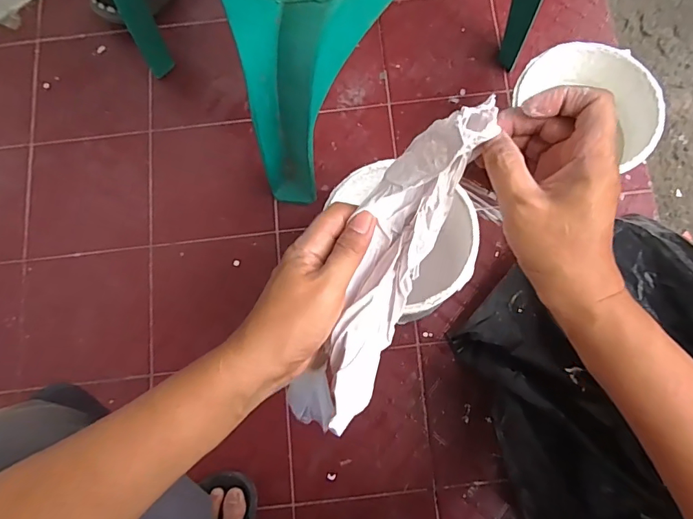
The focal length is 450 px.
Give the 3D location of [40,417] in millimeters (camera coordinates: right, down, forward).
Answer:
(-249, 130, 397)

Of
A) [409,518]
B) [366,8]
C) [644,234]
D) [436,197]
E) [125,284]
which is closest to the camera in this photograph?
[436,197]

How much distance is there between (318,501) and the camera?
0.66 metres

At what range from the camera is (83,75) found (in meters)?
0.86

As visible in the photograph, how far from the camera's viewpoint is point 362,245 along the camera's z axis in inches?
12.45

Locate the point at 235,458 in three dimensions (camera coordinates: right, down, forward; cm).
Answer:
(-16.3, 29.9, 69.3)

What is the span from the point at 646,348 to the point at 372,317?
6.65 inches

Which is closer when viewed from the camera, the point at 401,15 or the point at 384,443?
the point at 384,443

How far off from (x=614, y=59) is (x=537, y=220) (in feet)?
1.45

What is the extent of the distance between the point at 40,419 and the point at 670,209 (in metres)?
0.88

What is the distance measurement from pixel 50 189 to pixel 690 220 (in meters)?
1.07

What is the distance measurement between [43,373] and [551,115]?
0.83m

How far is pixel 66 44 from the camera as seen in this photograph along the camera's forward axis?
2.821 feet

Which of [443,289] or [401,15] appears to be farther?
[401,15]

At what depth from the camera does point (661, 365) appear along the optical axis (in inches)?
9.34

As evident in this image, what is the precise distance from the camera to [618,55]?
543mm

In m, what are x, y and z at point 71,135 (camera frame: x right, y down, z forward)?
(-0.468, -0.213, 0.832)

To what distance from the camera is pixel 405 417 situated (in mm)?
660

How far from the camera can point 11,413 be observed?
0.39 metres

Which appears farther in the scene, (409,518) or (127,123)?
(127,123)

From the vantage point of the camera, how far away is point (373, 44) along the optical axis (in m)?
0.79

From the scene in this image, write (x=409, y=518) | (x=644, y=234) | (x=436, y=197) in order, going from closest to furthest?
(x=436, y=197) < (x=644, y=234) < (x=409, y=518)

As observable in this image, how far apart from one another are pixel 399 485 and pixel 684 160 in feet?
2.35
